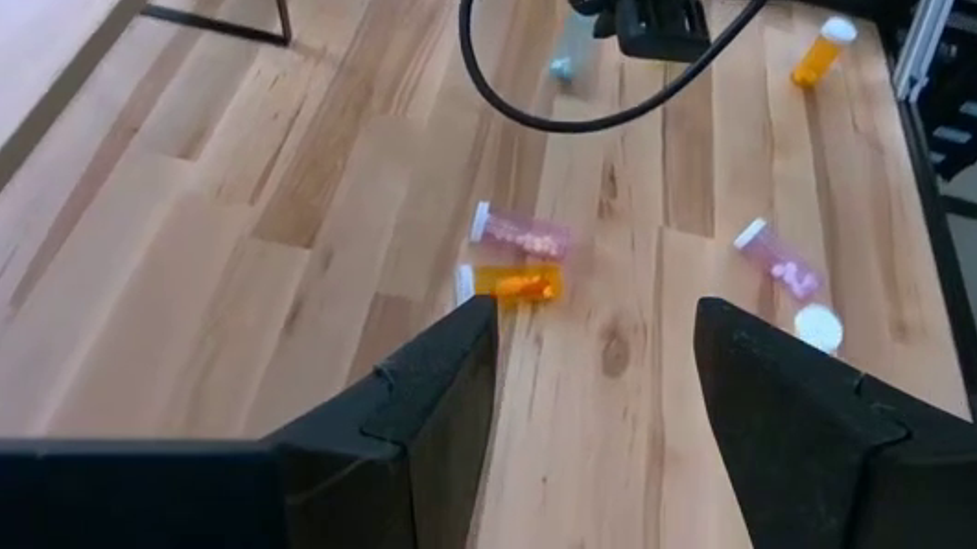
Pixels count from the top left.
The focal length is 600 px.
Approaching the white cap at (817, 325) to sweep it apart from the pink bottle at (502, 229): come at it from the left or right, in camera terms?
left
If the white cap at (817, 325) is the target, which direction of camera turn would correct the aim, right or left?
right
